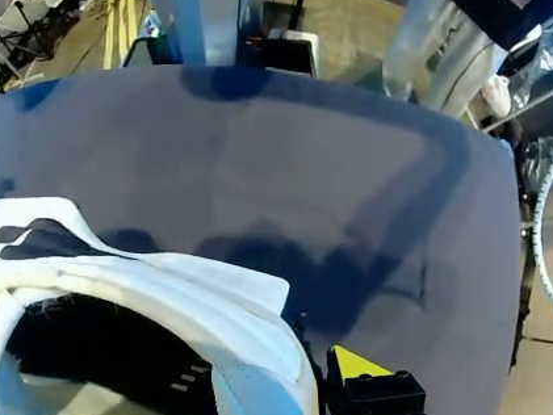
Operator: Estimate depth: the surface at (x=175, y=47).
Robot: 741 mm
Operator: From the surface at (x=515, y=351), how far is the surface at (x=305, y=93)?
Robot: 1832 mm
Operator: The surface at (x=515, y=351) — depth?
Robot: 1036 mm
Operator: Estimate how far the surface at (x=175, y=47) lies from the surface at (x=399, y=19) in the physical scene.
Robot: 1741 mm
Operator: Of the surface at (x=434, y=75) and the surface at (x=353, y=20), which lies nearer to the camera?
Robot: the surface at (x=434, y=75)
Operator: Camera-to-surface at (x=305, y=93) range?
Robot: 417 mm
